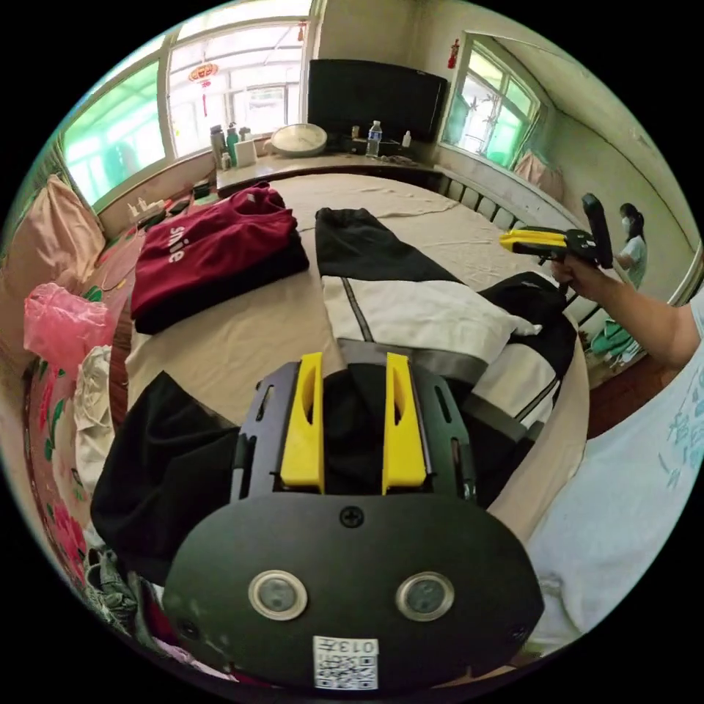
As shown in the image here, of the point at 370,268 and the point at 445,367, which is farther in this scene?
the point at 370,268

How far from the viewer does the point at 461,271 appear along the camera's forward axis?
0.495 meters

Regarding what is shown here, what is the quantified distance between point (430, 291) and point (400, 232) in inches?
13.68

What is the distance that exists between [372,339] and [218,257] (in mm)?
333

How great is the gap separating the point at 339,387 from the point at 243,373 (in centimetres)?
16.4

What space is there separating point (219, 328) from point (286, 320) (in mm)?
132

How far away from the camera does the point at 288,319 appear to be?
356mm

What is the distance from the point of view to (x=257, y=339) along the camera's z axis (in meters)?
0.331

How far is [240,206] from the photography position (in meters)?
0.339

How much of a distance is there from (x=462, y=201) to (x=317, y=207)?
1.306 meters

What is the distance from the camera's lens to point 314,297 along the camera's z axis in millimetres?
387

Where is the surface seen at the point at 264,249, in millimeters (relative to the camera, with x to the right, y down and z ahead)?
(-170, -202, 332)

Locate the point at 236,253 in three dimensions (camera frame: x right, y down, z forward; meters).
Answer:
(-0.225, -0.198, 0.322)

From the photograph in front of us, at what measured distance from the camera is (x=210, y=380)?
28.6 cm

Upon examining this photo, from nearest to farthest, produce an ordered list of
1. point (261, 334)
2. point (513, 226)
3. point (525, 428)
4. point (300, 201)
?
1. point (525, 428)
2. point (261, 334)
3. point (300, 201)
4. point (513, 226)

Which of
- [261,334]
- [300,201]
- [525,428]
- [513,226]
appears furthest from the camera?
[513,226]

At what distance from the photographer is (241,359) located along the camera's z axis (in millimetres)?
311

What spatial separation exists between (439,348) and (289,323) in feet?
0.832

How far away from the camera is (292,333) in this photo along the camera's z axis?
34.3 centimetres

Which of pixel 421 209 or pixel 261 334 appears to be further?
pixel 421 209

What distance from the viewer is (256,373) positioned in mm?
303

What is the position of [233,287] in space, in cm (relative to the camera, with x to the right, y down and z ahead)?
(-24.2, -13.9, 35.3)

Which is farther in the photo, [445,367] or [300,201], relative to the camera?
[300,201]
